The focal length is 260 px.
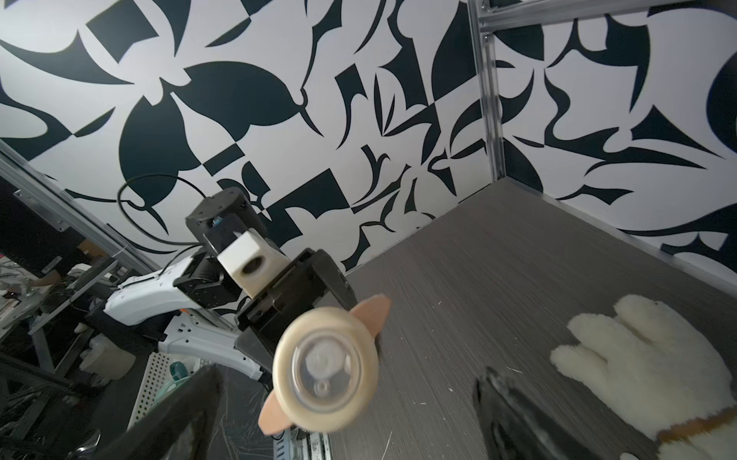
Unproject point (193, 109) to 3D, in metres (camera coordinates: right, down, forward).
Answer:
(-0.346, -0.245, 0.552)

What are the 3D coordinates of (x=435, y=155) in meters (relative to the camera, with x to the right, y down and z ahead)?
(0.244, -0.218, 0.777)

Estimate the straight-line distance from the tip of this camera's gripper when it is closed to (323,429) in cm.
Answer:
5.5

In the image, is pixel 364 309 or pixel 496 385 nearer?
pixel 496 385

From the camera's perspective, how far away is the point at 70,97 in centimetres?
49.2

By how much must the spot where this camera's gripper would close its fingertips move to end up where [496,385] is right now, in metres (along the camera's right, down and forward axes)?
(0.046, -0.004, -0.010)

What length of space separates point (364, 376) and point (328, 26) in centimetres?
64.0

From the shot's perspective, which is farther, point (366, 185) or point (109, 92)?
point (366, 185)

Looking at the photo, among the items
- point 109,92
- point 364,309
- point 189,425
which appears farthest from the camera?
point 109,92

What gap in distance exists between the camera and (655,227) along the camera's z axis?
0.496 metres

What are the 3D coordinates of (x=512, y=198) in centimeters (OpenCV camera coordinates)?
(44.3, -8.9, 72.4)

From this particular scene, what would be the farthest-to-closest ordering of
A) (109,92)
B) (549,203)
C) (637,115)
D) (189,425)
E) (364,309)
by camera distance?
(549,203), (109,92), (637,115), (364,309), (189,425)

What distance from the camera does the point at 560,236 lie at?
23.10 inches

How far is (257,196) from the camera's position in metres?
0.683

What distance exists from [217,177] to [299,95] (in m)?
0.273

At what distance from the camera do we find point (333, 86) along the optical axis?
1.998ft

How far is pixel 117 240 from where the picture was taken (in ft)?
2.077

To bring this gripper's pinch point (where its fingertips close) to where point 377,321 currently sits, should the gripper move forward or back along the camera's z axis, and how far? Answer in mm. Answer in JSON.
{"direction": "forward", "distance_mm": 88}

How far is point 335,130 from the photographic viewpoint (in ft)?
2.163

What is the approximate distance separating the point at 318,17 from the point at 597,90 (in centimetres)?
55.6

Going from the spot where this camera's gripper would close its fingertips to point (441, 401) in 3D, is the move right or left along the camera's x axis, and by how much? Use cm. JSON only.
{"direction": "right", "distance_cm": 16.0}

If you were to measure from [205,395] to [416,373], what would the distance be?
528 millimetres

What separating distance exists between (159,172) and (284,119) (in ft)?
1.008

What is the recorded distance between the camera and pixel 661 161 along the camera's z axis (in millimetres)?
438

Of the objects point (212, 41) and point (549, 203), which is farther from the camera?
point (549, 203)

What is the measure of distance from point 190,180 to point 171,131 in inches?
4.15

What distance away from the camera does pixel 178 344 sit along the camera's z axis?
0.472 meters
